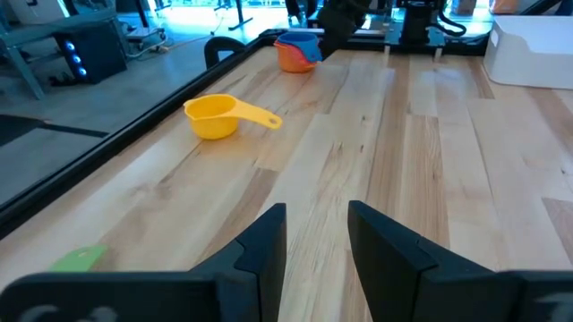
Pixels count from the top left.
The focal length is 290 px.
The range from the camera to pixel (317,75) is 23.3 inches.
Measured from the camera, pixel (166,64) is 147.7 inches away.
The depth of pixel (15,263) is 10.3 inches.
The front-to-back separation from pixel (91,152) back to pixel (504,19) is 5.0 inches.
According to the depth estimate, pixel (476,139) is 14.8 inches from the camera.
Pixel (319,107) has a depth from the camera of 18.8 inches.
